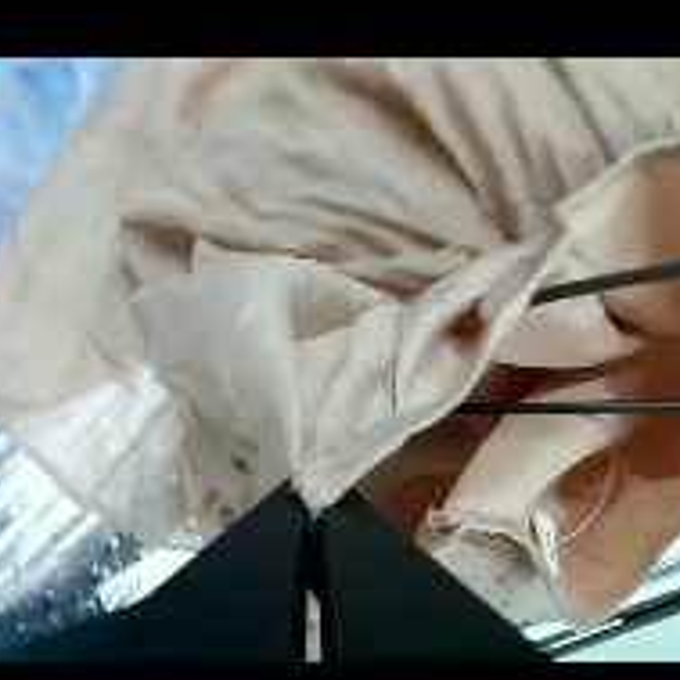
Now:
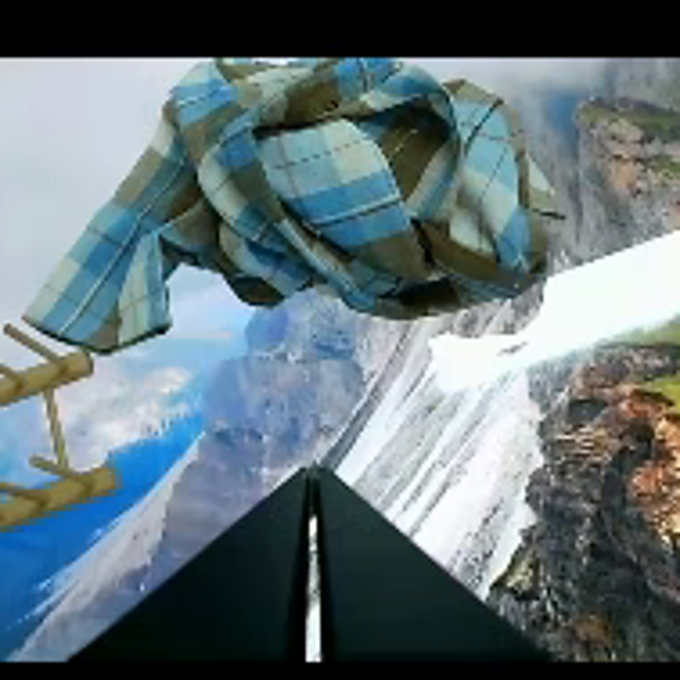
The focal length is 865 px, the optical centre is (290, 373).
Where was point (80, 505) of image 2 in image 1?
out of view
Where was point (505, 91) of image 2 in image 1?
out of view
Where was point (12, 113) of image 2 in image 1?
out of view
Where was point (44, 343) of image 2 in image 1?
out of view
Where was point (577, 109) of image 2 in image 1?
out of view
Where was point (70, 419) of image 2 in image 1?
out of view
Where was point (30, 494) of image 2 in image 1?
out of view
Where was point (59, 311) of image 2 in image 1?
out of view
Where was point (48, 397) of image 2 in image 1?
out of view
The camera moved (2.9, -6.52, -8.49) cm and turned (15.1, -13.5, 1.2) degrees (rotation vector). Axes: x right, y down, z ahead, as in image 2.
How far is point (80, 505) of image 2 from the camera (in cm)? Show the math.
Same point in image 1: out of view, so can't triangulate
Depth by eye: about 68.0 cm
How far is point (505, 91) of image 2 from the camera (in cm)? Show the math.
Same point in image 1: out of view, so can't triangulate
Depth by eye: about 71.6 cm
